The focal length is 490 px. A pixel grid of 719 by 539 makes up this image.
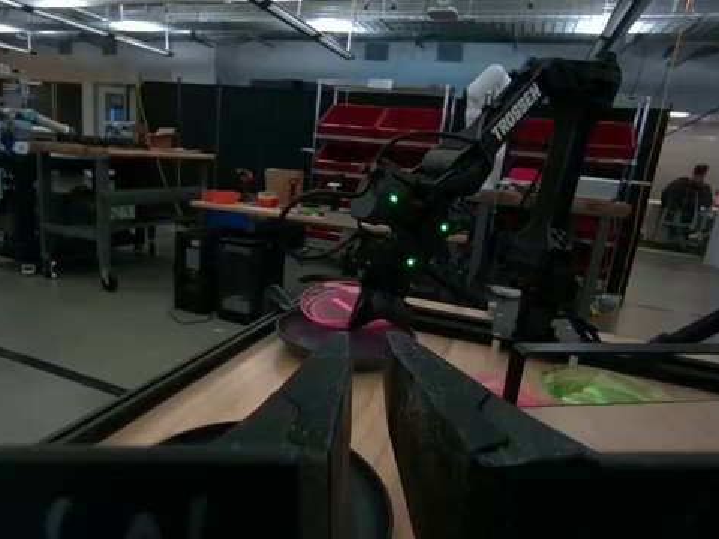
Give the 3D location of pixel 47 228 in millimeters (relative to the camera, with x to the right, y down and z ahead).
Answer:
(-2374, -313, 3520)

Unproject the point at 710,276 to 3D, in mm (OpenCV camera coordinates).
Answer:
(3568, 71, 5134)

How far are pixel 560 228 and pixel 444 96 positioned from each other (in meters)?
4.173

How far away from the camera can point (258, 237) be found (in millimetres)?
3395

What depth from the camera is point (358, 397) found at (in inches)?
21.61

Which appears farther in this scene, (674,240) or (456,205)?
(674,240)

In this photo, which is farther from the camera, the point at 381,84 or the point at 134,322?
the point at 381,84

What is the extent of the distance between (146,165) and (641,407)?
423.4 cm

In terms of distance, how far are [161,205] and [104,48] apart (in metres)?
2.747

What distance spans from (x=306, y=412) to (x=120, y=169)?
431.5 cm

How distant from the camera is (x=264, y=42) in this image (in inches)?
216.21

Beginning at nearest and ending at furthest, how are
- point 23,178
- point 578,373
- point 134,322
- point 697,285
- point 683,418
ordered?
1. point 683,418
2. point 578,373
3. point 134,322
4. point 23,178
5. point 697,285

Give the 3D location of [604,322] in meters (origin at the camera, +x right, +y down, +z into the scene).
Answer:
(1.683, 0.369, 3.441)

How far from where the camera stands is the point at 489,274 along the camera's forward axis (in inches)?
106.59

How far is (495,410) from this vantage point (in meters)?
0.070

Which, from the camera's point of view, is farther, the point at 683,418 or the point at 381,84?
the point at 381,84

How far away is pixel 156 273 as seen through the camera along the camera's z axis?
4088 mm

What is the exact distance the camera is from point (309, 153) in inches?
189.92

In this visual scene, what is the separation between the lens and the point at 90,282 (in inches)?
143.62

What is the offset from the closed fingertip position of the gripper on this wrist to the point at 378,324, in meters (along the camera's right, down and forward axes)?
(0.022, 0.058, 0.588)

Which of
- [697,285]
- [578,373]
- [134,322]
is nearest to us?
[578,373]

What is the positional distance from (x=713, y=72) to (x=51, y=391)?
19.936 ft

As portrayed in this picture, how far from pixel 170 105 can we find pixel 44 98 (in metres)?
1.404

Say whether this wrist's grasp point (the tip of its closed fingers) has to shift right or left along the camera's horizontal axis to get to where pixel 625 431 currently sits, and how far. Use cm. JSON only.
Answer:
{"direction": "right", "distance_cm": 28.5}

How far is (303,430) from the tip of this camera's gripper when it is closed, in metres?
0.048

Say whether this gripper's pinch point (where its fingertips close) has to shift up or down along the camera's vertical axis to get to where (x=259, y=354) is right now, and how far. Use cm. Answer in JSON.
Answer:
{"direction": "down", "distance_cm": 9.2}

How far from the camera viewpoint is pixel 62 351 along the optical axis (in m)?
2.460
